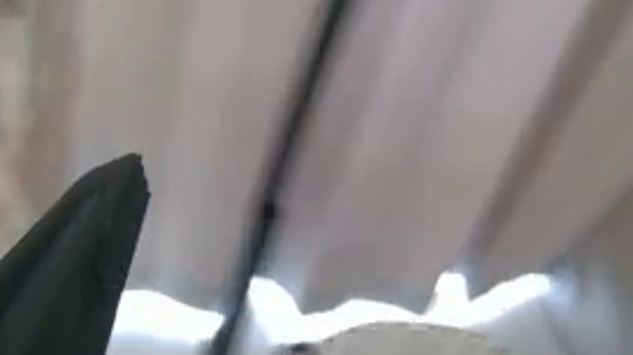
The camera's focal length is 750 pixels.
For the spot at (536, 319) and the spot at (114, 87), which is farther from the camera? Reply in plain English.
Comparing the spot at (114, 87) and the spot at (536, 319), the more distant object is the spot at (536, 319).
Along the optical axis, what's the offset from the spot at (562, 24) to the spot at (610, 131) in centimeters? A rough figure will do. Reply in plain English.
From the viewpoint, the spot at (610, 131) is farther than the spot at (562, 24) by approximately 21 centimeters.
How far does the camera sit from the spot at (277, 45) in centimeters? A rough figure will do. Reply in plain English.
The distance from the camera to the spot at (277, 45) comes out to 111 centimeters.
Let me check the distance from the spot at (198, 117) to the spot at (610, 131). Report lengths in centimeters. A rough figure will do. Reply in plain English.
The estimated distance from the spot at (610, 131) to the spot at (198, 117) is 76 centimeters.
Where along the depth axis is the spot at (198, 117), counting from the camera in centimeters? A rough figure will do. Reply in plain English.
Seen from the camera, the spot at (198, 117) lies at a depth of 119 centimeters.
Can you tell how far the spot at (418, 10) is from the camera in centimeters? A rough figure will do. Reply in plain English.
The spot at (418, 10) appears at a camera distance of 111 centimeters.
